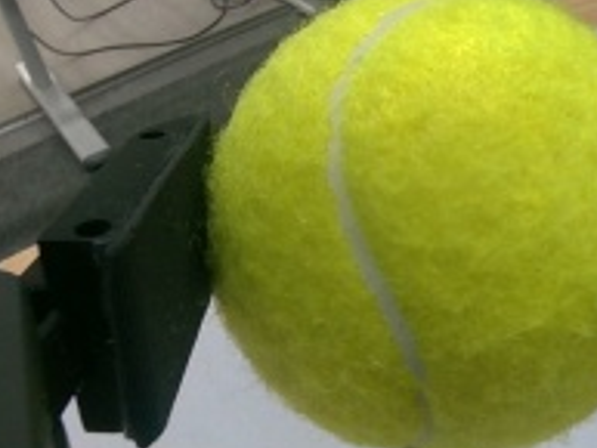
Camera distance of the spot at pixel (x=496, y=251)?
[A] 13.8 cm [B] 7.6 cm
[B] 7.6 cm
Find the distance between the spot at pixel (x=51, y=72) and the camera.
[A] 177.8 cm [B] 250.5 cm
[A] 177.8 cm
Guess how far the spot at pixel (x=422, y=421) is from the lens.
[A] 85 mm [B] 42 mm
[A] 85 mm
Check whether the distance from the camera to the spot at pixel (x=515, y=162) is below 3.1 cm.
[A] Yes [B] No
[B] No
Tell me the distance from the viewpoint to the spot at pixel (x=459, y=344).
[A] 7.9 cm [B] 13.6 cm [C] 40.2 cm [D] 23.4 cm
[A] 7.9 cm
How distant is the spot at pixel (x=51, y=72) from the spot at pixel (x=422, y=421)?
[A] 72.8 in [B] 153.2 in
[A] 72.8 in
